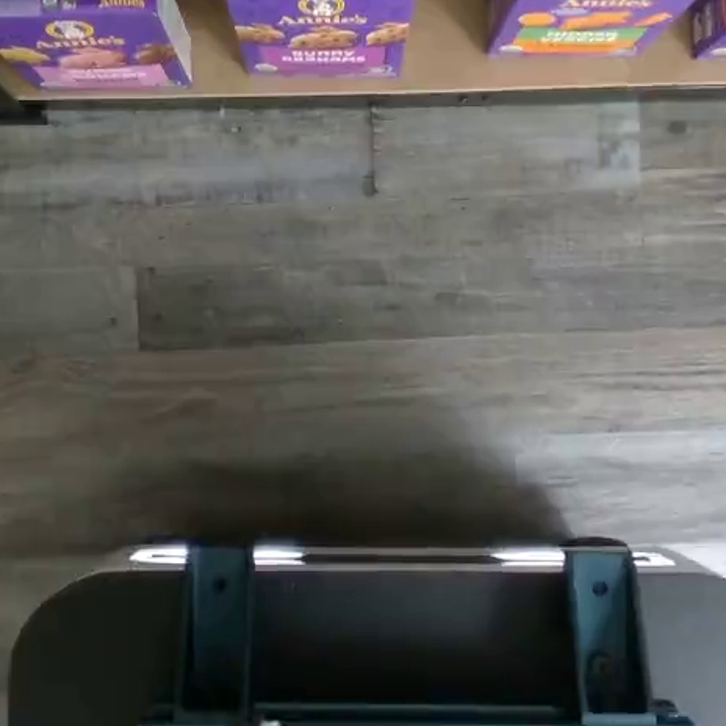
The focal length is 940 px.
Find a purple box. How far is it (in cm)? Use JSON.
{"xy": [304, 25], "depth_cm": 73.6}
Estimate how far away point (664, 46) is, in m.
0.87
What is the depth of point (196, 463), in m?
0.93
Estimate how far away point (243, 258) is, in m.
0.93
